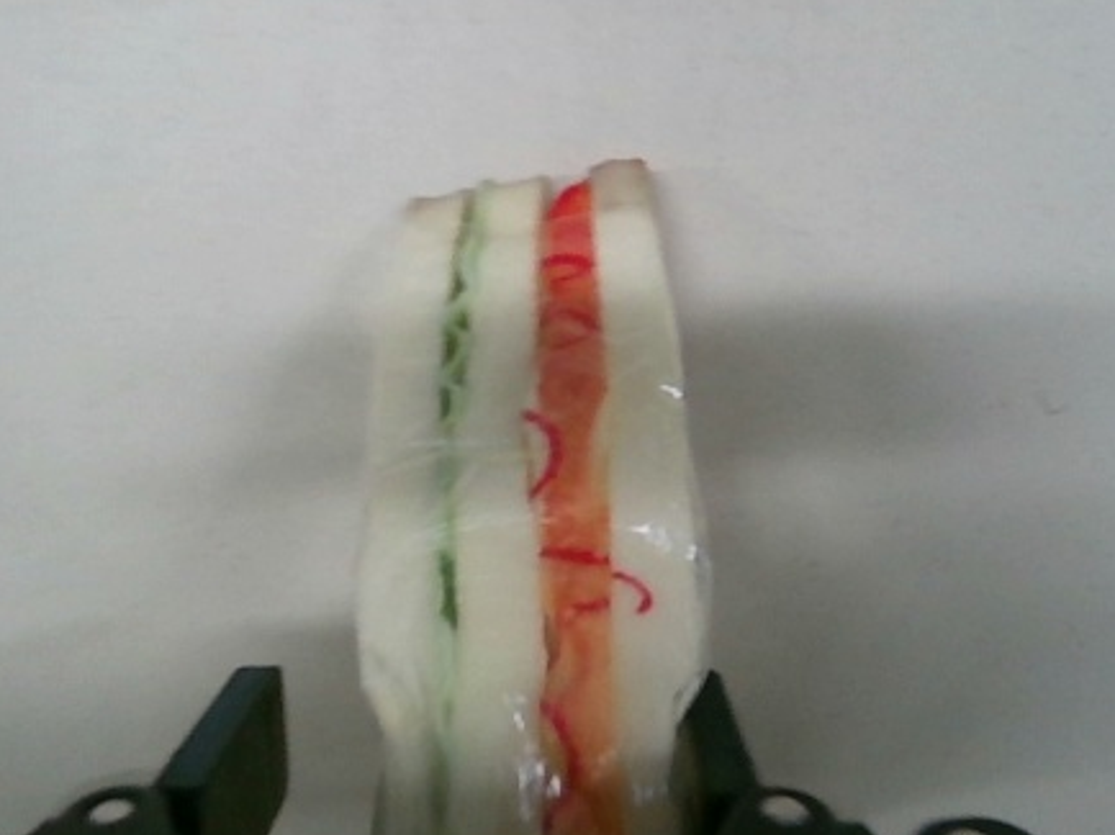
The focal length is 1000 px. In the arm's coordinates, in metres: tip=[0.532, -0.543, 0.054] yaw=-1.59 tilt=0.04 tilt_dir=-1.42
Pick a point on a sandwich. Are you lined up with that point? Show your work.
Sandwich: pixel (530, 533)
Going straight down, the gripper lands at: (482, 707)
Gap right in the image ≈ 0.007 m
Gap up in the image ≈ 0.035 m
Image right, in the arm's axes = (cos(yaw), sin(yaw)) = (cos(-1.59), sin(-1.59)) = (-0.019, -1.000)
Image up, in the arm's axes = (-sin(yaw), cos(yaw)) = (1.000, -0.019)
Move = gap right × image right + gap up × image up = 0.007 × (-0.019, -1.000) + 0.035 × (1.000, -0.019) = (0.035, -0.008) m
New position = tip + move = (0.532, -0.543) + (0.035, -0.008) = (0.567, -0.551) m
Distance to move = √(0.035² + (-0.008)²) = 0.036 m
Lined up (within 0.02 m)? 0.036 ≥ 0.02, so no
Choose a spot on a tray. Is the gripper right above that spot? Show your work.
Tray: pixel (39, 273)
Going straight down, the gripper lands at: (482, 707)
Gap right in the image ≈ -0.086 m
Gap up in the image ≈ 0.070 m
Image right, in the arm's axes = (cos(yaw), sin(yaw)) = (cos(-1.59), sin(-1.59)) = (-0.019, -1.000)
Image up, in the arm's axes = (-sin(yaw), cos(yaw)) = (1.000, -0.019)
Move = gap right × image right + gap up × image up = -0.086 × (-0.019, -1.000) + 0.070 × (1.000, -0.019) = (0.072, 0.085) m
New position = tip + move = (0.532, -0.543) + (0.072, 0.085) = (0.604, -0.458) m
Distance to move = √(0.072² + 0.085²) = 0.111 m
Lined up (within 0.02 m)? 0.111 ≥ 0.02, so no
